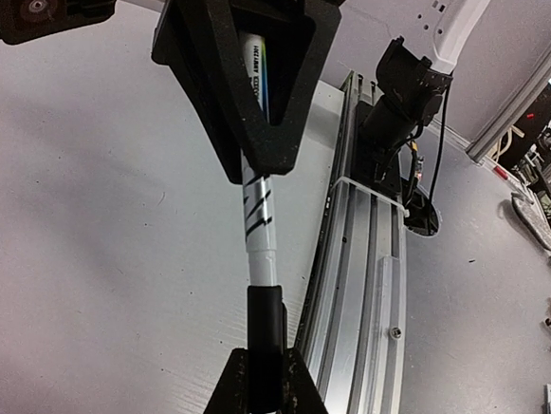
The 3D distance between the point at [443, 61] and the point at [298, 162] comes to 20.8 cm.
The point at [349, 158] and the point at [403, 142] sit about 7.6 cm from each other.
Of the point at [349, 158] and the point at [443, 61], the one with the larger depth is the point at [349, 158].
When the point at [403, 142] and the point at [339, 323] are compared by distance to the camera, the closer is the point at [339, 323].
